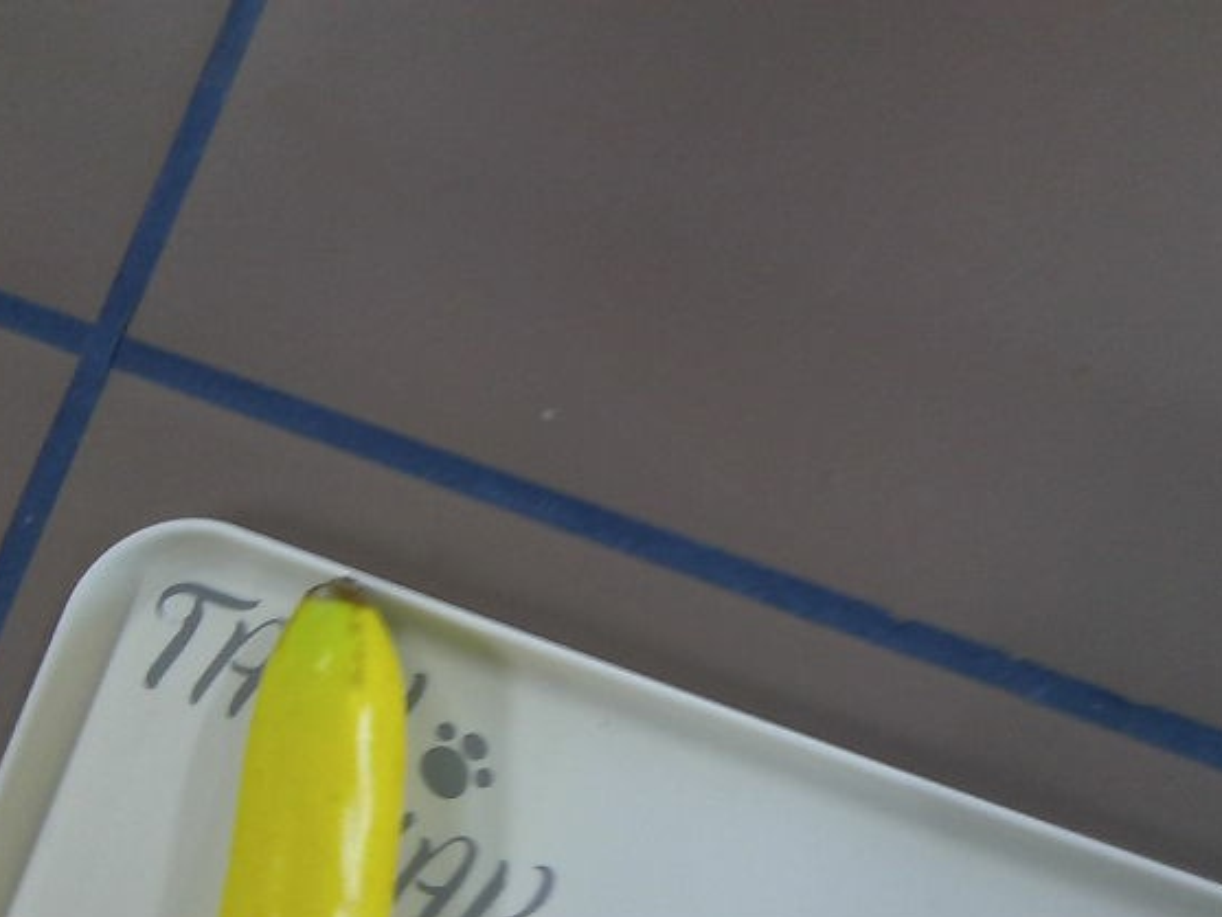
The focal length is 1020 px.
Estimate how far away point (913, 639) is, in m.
0.270
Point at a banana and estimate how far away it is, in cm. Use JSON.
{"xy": [306, 893], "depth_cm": 23.2}
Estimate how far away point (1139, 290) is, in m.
0.276
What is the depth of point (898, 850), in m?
0.263
